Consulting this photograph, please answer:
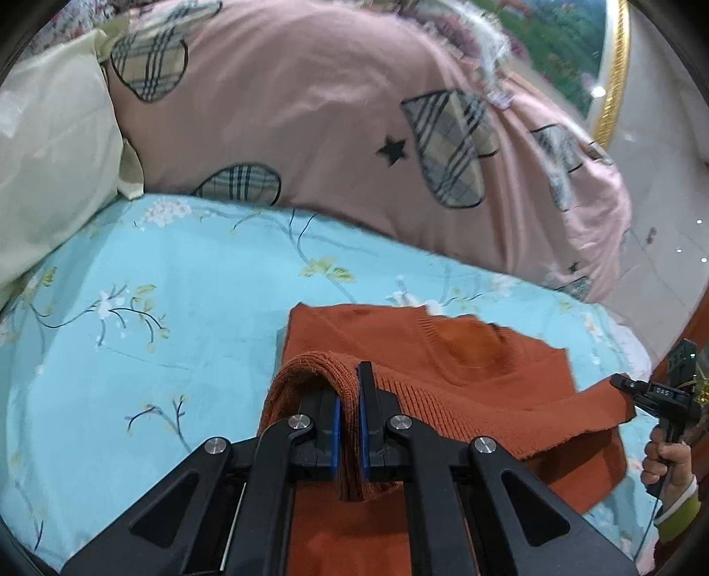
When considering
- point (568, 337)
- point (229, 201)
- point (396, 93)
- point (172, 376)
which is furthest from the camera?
point (568, 337)

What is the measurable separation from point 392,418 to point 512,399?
12.00 inches

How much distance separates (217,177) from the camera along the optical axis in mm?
350

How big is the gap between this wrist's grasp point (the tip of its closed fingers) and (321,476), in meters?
0.07

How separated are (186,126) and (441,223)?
17.03 inches

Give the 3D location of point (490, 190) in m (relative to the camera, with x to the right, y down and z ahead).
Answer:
(0.238, -0.177, 0.389)

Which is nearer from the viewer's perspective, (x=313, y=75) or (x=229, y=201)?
(x=313, y=75)

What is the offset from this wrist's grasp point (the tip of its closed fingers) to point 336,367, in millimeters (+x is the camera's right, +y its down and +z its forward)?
(-5, -5, -21)

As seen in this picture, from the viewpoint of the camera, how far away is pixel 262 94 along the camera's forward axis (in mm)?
275

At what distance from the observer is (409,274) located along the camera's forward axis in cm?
39.6

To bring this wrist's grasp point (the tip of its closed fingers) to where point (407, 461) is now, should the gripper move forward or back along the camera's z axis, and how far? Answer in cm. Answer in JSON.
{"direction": "back", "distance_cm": 6.6}

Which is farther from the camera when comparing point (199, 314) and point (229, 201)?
point (229, 201)

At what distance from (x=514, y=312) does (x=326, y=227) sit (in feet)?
1.20

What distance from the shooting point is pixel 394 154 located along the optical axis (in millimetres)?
344

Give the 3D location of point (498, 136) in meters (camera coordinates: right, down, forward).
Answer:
(0.250, -0.267, 0.348)

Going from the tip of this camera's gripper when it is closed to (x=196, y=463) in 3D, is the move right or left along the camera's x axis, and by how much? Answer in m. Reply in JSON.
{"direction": "left", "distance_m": 0.041}

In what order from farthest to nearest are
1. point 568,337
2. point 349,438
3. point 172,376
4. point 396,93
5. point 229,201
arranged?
point 568,337, point 229,201, point 396,93, point 172,376, point 349,438

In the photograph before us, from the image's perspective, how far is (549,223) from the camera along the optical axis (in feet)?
1.48

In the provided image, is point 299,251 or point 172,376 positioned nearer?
point 172,376

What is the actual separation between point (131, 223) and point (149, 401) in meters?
0.25

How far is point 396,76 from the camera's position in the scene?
273mm

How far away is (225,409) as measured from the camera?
19.2 cm

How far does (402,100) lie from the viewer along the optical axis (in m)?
0.29

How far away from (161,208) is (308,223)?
22.4 cm

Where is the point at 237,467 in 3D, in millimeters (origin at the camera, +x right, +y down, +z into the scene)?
(-31, 48, 61)

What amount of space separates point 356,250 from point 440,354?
187 mm

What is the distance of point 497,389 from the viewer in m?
0.30
